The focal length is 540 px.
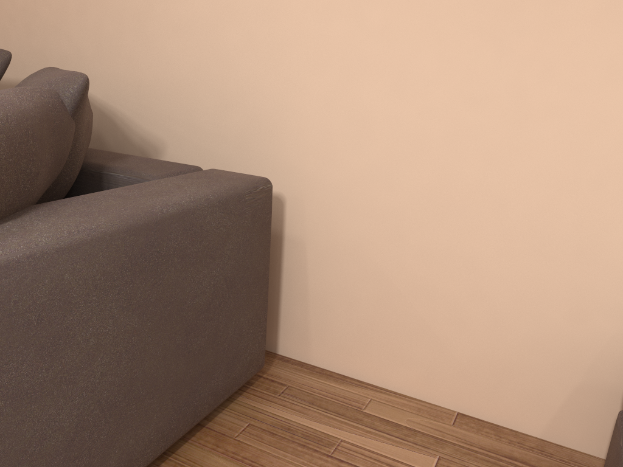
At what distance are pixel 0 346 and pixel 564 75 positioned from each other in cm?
150

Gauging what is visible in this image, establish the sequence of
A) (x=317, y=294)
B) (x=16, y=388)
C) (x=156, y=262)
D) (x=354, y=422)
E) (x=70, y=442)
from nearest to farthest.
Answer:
(x=16, y=388)
(x=70, y=442)
(x=156, y=262)
(x=354, y=422)
(x=317, y=294)

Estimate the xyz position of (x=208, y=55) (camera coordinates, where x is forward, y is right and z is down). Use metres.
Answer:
(1.99, -0.38, -0.66)

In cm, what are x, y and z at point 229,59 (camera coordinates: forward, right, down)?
(195, -30, -63)

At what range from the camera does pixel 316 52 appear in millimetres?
1797

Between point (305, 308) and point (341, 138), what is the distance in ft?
2.16

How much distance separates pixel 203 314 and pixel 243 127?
782mm

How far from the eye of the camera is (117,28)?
7.07ft

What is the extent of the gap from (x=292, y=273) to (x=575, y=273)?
96cm

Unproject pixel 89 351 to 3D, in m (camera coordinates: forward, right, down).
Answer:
(1.16, -0.48, 0.25)

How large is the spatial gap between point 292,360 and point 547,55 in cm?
138

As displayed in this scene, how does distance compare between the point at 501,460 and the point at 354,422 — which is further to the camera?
the point at 354,422

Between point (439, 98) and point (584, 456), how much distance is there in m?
1.20

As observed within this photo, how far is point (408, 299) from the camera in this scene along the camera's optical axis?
1853 millimetres

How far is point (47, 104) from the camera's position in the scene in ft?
4.19

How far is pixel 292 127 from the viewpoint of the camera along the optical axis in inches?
74.8

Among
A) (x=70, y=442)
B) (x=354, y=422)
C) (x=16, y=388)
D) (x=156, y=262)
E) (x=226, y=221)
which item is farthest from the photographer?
(x=354, y=422)

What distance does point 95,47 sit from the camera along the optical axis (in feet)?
7.31

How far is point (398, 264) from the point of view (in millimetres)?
1839

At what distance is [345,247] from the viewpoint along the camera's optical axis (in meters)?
1.92

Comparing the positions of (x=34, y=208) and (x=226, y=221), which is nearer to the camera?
(x=34, y=208)

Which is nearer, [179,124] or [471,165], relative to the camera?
[471,165]

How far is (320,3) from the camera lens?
5.75 ft
